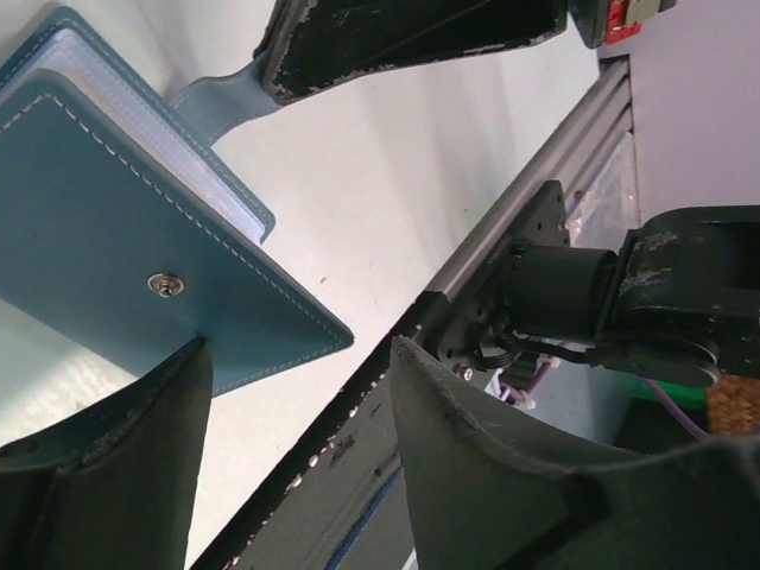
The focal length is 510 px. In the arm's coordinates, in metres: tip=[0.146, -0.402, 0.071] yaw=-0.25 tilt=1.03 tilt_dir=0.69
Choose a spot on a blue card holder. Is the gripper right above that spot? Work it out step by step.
Blue card holder: at (42, 207)
Where the gripper would land: (300, 347)
Offset right in the picture ≈ -0.063 m
Offset up in the picture ≈ 0.040 m
Picture right, in the arm's axes = (cos(yaw), sin(yaw)) = (cos(-0.25), sin(-0.25)) = (0.969, -0.247)
Picture up, in the arm's axes = (-sin(yaw), cos(yaw)) = (0.247, 0.969)
Move = offset right × picture right + offset up × picture up = -0.063 × (0.969, -0.247) + 0.040 × (0.247, 0.969) = (-0.051, 0.054) m
New position = tip + move = (0.146, -0.402) + (-0.051, 0.054) = (0.095, -0.348) m
Length of the move = √((-0.051)² + 0.054²) = 0.074 m
Lined up (within 0.02 m)? 0.074 ≥ 0.02, so no
